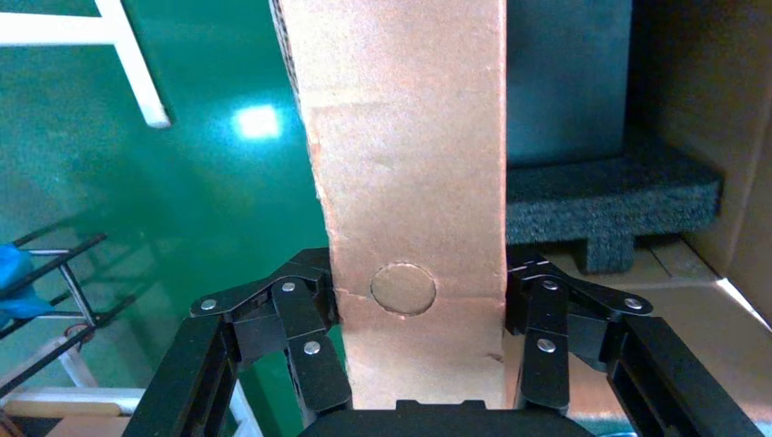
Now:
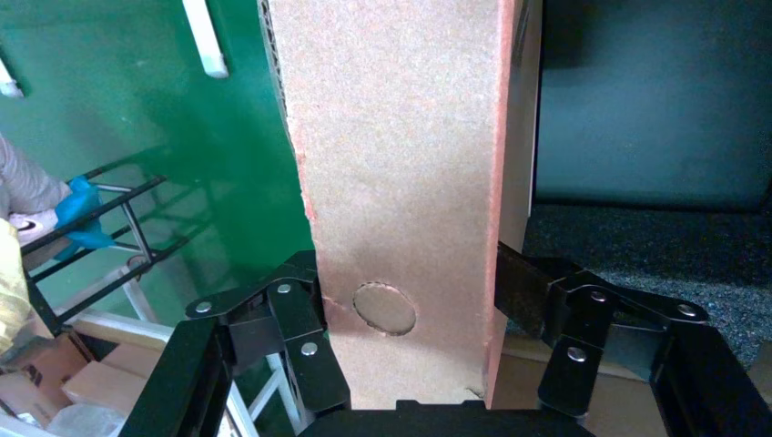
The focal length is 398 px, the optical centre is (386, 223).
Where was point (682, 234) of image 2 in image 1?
[564, 172]
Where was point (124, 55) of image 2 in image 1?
[56, 116]
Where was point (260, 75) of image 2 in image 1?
[201, 122]
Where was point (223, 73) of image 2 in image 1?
[165, 123]
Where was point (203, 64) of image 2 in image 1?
[144, 115]
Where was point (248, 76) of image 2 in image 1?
[190, 125]
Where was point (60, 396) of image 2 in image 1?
out of view
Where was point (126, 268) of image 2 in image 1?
[64, 338]
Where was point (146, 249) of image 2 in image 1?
[88, 312]
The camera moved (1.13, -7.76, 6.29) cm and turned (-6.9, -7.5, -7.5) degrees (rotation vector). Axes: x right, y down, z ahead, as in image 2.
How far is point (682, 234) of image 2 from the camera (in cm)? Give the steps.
Same point in image 1: (564, 172)
Lens distortion: small
With the camera's turn undone = (564, 172) rotated by (6.9, 7.5, 7.5) degrees = (644, 147)
Disparity in y = 147 - 234 = -87 px
Pixels from centre = 147 - 223 = -76 px
Depth = (focal length · move down - pixels from centre · move ahead) / disparity = (398 · (-7.76) - (-76) · 6.29) / (-87) = (-3088.48 - (-478.04)) / (-87) = -2610.44 / (-87) = 30.0 cm
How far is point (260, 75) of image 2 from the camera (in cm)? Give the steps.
Same point in image 1: (201, 122)
Lens distortion: small
With the camera's turn undone = (201, 122) rotated by (6.9, 7.5, 7.5) degrees = (272, 55)
Disparity in y = 55 - 75 = -20 px
Pixels from centre = 55 - 223 = -168 px
Depth = (focal length · move down - pixels from centre · move ahead) / disparity = (398 · (-7.76) - (-168) · 6.29) / (-20) = (-3088.48 - (-1056.72)) / (-20) = -2031.76 / (-20) = 101.6 cm
